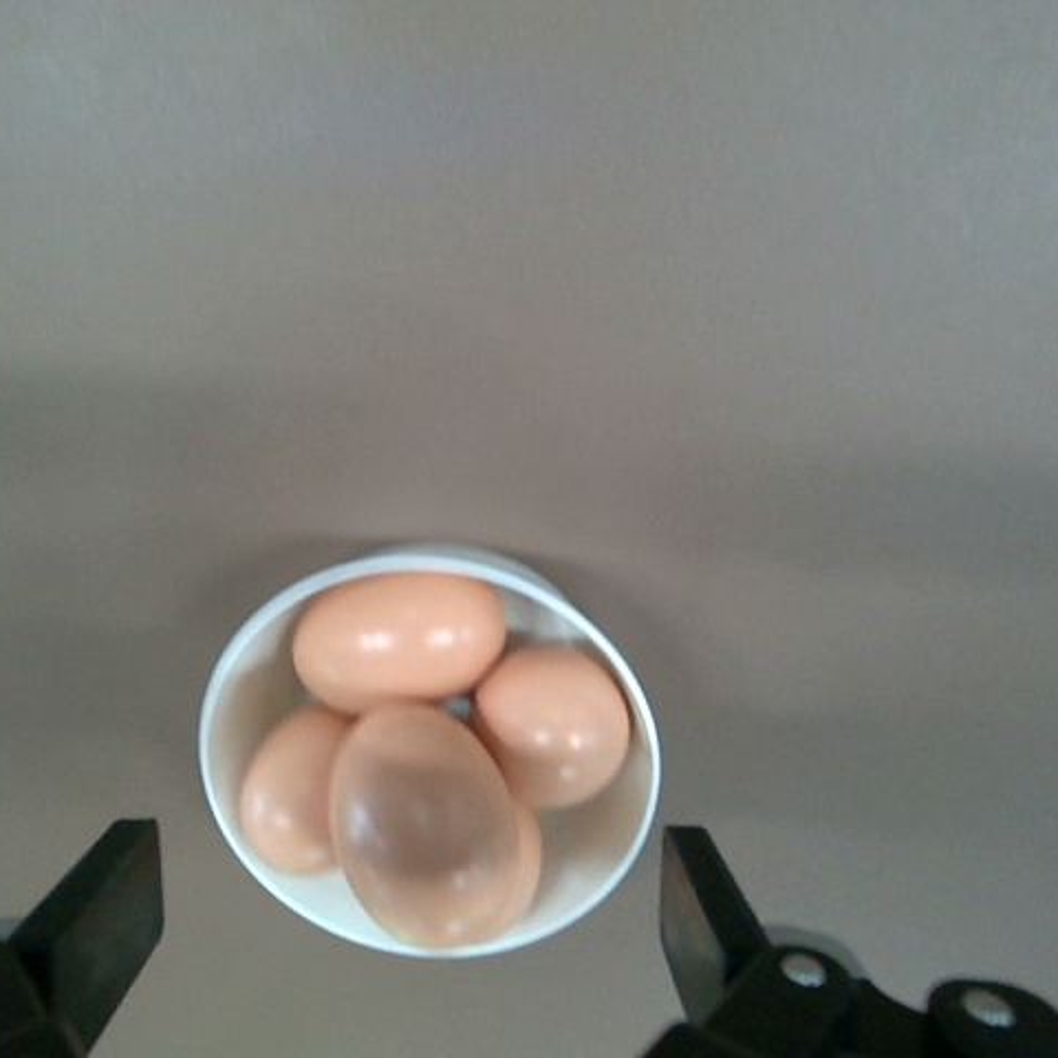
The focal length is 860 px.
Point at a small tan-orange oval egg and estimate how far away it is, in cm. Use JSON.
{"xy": [393, 638], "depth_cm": 21.7}
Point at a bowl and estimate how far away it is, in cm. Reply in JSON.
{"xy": [594, 838], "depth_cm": 23.6}
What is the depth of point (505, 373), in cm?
23.0
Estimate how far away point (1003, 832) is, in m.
0.264
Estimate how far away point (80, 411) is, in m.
0.241
